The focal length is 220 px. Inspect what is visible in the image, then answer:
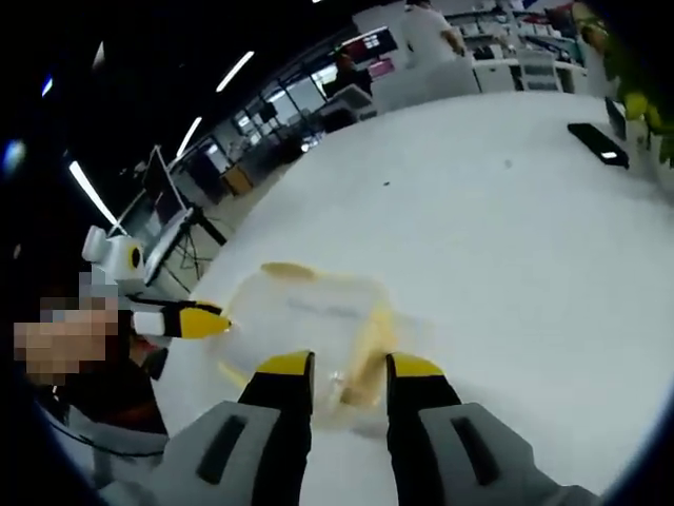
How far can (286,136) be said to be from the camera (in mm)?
4382

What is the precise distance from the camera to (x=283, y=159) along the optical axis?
180.03 inches

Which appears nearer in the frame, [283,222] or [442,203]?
[442,203]

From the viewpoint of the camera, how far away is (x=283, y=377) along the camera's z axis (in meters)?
0.080

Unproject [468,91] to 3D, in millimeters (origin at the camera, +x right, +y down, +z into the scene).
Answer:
(477, -644, 597)

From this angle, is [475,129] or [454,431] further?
[475,129]

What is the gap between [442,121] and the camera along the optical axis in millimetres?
476

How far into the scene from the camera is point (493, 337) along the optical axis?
0.464ft

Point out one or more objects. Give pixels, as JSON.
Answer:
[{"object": "container", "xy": [304, 317]}]

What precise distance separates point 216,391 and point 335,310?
21.9 cm

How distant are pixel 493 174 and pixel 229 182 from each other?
16.815 ft

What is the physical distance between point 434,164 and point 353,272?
0.793 feet

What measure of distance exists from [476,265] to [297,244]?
284mm

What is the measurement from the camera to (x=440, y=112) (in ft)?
1.762

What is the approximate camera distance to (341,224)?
354 mm

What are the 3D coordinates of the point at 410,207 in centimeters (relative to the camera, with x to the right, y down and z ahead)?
(9.0, -6.9, 30.0)

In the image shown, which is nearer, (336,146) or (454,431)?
(454,431)

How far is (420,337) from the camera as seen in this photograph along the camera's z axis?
176 millimetres
